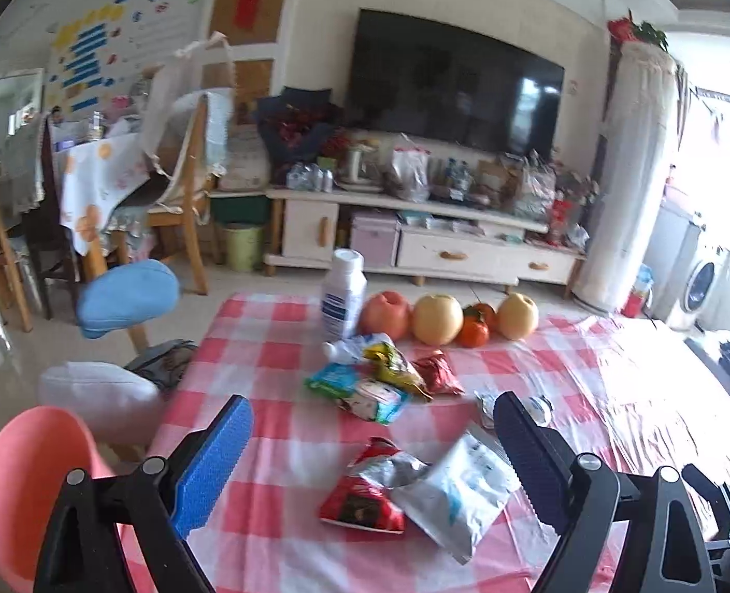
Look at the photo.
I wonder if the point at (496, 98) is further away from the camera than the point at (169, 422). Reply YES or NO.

YES

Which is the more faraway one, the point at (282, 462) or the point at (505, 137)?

the point at (505, 137)

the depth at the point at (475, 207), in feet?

5.1 ft

